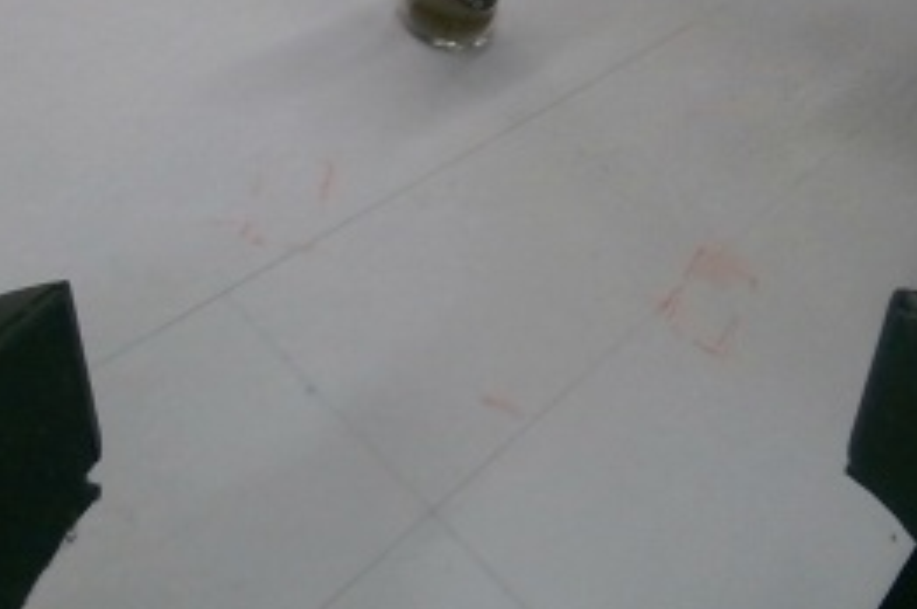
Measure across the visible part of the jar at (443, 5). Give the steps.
Physical span: about 3.5 cm
Opposite edges: (407, 5), (495, 5)
Span in pixels = 495 - 407 = 88 px
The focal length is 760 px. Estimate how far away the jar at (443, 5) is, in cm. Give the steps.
Distance = focal length * physical span / span in pixels = 760 * 3.5 / 88 = 30.2 cm
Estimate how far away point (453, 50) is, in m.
0.316
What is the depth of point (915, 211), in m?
0.325
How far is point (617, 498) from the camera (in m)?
0.224
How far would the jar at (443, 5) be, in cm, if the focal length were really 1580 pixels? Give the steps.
Distance = focal length * physical span / span in pixels = 1580 * 3.5 / 88 = 62.8 cm
